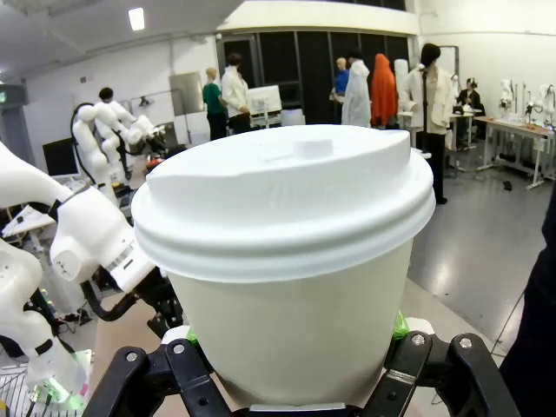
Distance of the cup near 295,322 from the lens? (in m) 0.07 metres.
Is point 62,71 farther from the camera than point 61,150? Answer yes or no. Yes.
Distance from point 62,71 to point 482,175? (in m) 7.58 metres.
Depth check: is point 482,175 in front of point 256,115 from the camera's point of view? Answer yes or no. Yes.
